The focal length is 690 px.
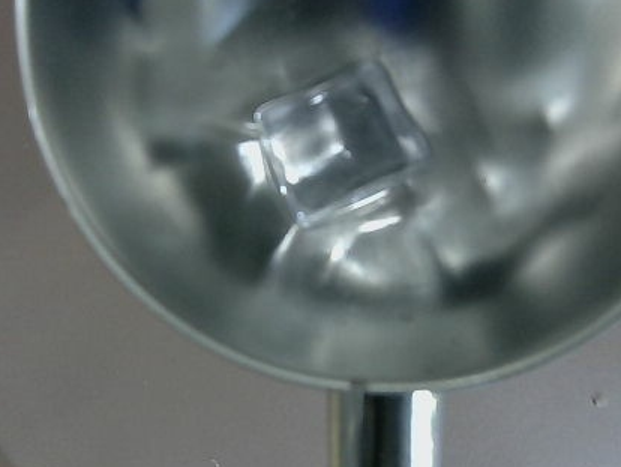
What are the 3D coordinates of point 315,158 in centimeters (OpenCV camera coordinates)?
(0.1, -1.2, 11.4)

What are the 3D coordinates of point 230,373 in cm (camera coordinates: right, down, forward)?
(-3.9, 6.8, 33.4)

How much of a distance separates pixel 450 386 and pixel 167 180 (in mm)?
53

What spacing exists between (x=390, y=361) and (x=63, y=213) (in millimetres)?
253

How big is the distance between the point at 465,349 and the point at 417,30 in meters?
0.058

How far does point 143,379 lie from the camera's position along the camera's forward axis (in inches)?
13.07

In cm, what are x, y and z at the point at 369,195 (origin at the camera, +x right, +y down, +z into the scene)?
(1.0, -0.6, 11.3)

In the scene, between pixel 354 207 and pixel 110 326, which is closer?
pixel 354 207

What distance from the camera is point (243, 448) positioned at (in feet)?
1.120

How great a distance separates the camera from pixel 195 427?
0.338m

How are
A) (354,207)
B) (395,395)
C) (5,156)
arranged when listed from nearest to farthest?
(395,395) < (354,207) < (5,156)

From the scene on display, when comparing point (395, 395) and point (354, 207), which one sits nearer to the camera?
point (395, 395)

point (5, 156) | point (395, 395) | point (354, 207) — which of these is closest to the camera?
point (395, 395)

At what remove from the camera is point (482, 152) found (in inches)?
4.56

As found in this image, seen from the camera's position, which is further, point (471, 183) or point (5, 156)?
point (5, 156)

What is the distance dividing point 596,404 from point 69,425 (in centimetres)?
26.2

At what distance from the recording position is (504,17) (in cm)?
12.1

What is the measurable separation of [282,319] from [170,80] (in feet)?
0.149

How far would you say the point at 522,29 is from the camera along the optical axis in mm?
120

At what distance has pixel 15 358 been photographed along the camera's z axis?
0.327 metres

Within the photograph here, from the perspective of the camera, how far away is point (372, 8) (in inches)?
4.89

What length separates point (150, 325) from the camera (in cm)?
32.7
